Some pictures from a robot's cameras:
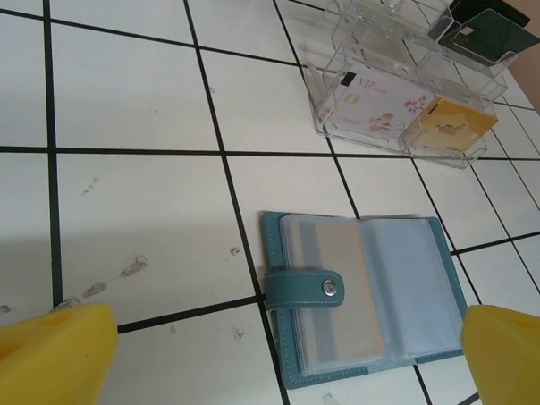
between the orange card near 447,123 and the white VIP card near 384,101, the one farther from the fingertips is the orange card.
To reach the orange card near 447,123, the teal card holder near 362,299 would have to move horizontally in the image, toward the right.
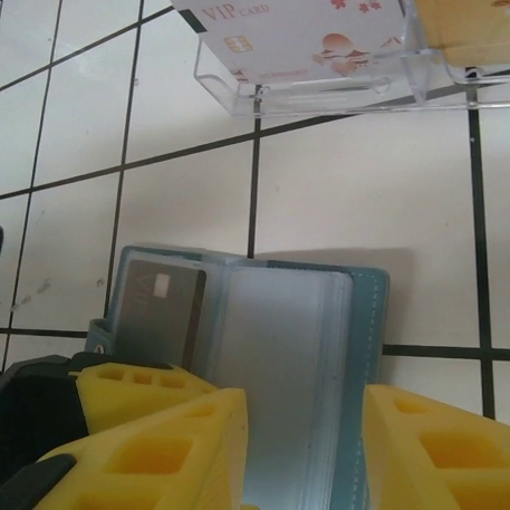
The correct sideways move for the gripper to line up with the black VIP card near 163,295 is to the left.
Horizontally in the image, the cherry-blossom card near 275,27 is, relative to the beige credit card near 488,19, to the left.
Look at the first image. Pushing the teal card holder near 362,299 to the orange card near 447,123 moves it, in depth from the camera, farther
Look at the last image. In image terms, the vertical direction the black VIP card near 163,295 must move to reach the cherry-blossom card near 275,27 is up.
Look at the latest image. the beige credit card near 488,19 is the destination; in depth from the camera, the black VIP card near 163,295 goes closer
